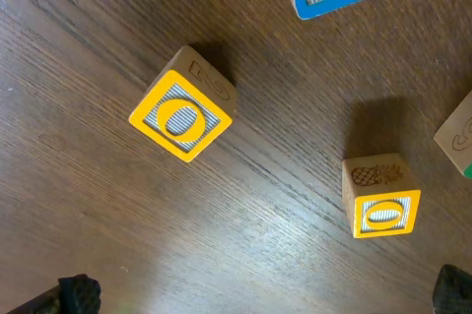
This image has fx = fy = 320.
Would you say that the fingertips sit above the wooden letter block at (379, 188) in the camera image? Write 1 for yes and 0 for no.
0
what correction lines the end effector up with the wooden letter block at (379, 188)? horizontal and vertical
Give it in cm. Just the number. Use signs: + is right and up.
[5.9, 0.2]
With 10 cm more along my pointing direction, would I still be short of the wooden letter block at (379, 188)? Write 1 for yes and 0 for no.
0
